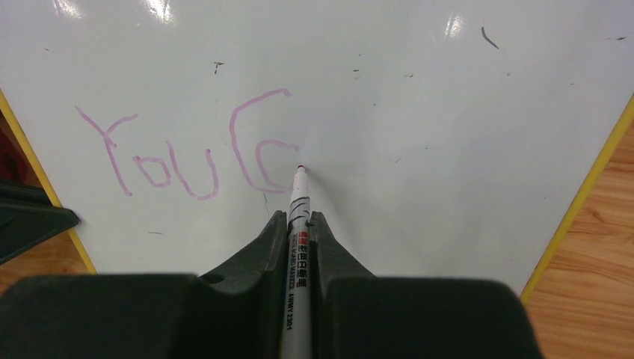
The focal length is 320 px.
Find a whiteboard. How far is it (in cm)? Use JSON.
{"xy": [441, 104], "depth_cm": 16.9}
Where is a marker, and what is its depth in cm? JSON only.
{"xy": [296, 321], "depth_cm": 8.4}
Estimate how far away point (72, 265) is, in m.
0.353
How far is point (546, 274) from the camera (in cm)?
30.6
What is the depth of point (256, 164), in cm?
19.7
